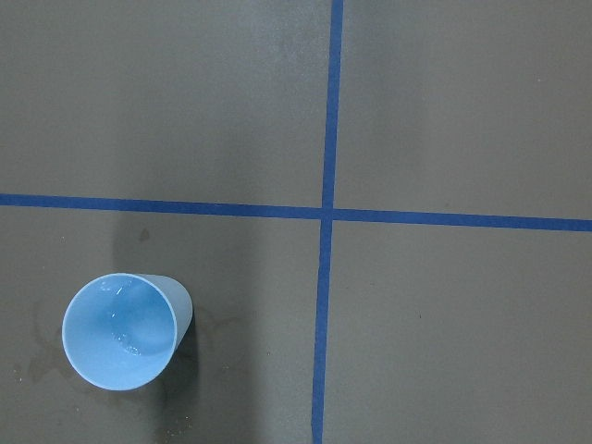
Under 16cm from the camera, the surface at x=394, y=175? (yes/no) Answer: No
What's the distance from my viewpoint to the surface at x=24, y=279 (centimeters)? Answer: 36.4cm
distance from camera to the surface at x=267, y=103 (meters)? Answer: 0.363m
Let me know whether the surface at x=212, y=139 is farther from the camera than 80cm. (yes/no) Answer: No
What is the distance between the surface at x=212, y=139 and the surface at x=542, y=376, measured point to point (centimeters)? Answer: 34.4cm
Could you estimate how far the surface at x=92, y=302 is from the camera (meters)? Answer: 0.305m
